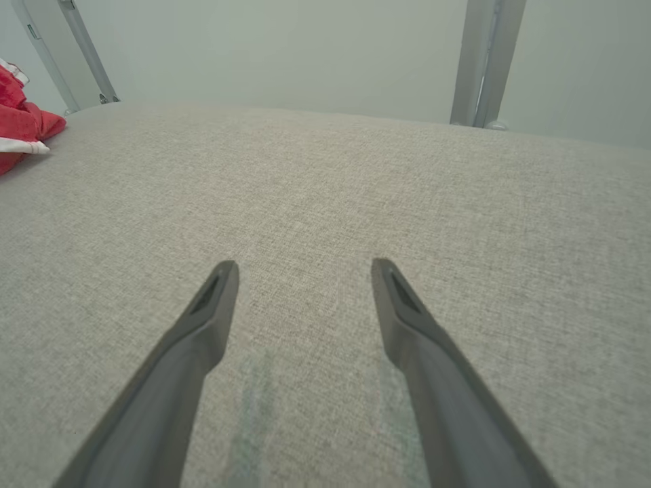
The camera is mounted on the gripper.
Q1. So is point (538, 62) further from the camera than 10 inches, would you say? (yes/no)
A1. yes

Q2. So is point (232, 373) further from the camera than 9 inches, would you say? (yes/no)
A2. no

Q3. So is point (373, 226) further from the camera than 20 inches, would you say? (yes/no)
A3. no

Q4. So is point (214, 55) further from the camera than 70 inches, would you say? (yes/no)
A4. no

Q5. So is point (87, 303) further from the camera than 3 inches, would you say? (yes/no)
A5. yes

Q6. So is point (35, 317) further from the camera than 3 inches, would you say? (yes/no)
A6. yes

